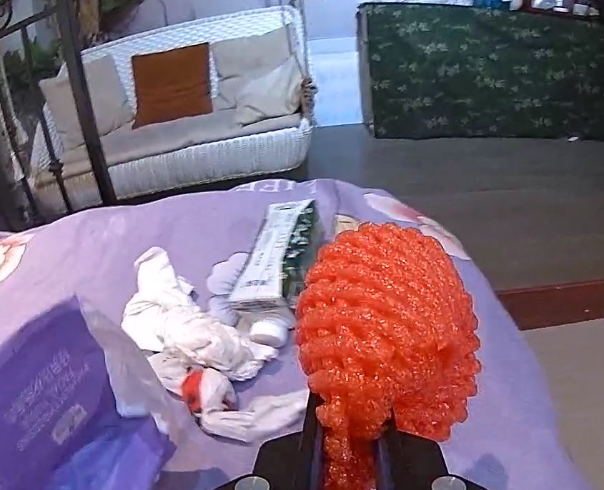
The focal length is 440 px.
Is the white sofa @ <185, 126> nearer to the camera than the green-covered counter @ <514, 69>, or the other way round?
The white sofa.
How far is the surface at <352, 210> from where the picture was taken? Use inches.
17.6 in.
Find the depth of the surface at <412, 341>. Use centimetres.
9.3 cm.
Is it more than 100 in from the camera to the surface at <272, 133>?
No.
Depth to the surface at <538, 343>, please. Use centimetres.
108.5 cm.
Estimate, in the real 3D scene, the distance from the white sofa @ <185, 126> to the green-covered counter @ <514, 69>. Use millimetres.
1655 mm.
